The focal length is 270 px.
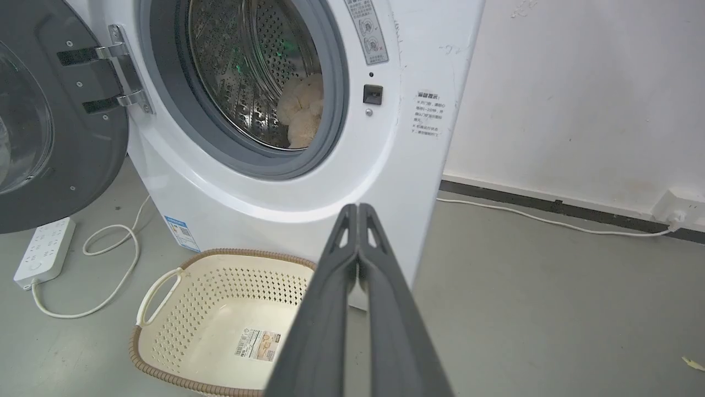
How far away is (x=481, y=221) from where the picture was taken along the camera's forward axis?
83.9cm

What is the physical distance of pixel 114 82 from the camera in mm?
418

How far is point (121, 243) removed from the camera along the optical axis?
772 millimetres

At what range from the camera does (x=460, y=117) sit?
0.791 metres

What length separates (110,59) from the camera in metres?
0.409

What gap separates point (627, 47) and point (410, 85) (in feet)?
2.177

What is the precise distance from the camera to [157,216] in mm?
860

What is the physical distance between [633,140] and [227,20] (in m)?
0.999

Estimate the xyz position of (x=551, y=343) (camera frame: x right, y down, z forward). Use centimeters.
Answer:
(42.4, 31.2, 54.9)

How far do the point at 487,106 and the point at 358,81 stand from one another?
58.3 centimetres

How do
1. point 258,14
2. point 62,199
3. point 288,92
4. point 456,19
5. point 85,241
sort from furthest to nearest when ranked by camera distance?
1. point 85,241
2. point 288,92
3. point 258,14
4. point 62,199
5. point 456,19

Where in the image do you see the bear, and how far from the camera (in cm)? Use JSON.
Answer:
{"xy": [300, 113], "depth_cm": 62.6}

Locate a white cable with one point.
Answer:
(551,220)

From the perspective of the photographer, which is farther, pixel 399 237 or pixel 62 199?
pixel 62 199

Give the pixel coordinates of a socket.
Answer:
(677, 207)

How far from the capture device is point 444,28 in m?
0.242

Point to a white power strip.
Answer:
(44, 251)

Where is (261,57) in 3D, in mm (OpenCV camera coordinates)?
(-216, -337, 656)

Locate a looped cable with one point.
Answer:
(95, 250)

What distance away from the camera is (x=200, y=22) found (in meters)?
0.453

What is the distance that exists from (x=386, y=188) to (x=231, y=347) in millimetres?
466
